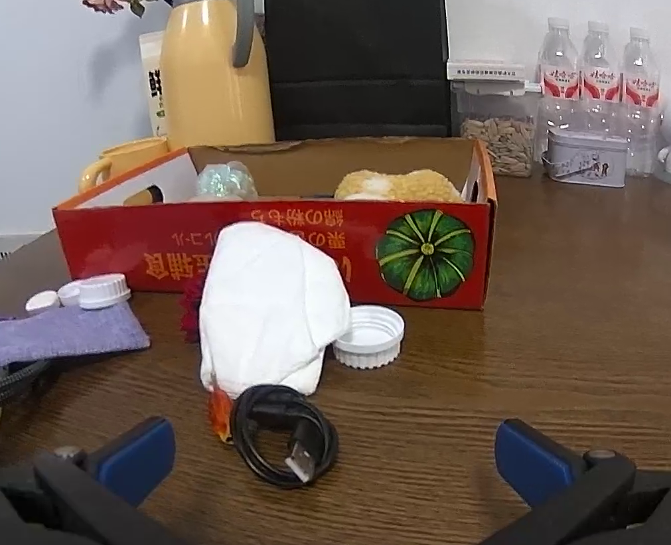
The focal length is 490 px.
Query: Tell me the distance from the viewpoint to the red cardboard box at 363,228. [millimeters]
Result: ~293 mm
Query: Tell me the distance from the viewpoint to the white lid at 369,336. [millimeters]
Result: ~255 mm
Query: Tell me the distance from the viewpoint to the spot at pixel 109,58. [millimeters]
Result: ~852 mm
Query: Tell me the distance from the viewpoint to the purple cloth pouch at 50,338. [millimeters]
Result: ~272 mm
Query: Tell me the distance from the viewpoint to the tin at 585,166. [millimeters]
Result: ~572 mm
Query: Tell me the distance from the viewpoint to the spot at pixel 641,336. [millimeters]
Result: ~260 mm
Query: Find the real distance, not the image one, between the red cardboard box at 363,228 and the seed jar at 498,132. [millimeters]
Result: ~392 mm
